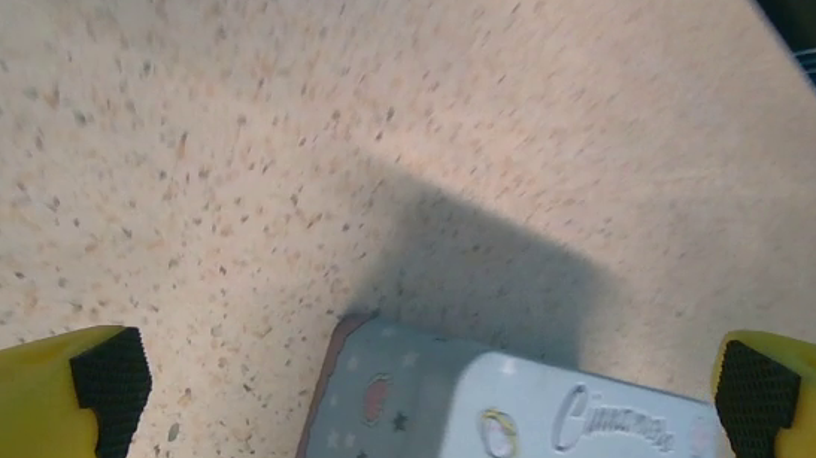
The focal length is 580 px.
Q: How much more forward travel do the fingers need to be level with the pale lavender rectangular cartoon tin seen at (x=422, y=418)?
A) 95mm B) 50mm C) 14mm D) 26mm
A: B) 50mm
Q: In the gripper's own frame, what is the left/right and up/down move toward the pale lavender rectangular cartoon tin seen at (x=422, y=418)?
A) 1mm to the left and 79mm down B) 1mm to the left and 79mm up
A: A) 1mm to the left and 79mm down
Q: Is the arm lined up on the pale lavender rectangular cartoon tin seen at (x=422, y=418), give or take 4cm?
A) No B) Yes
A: A) No
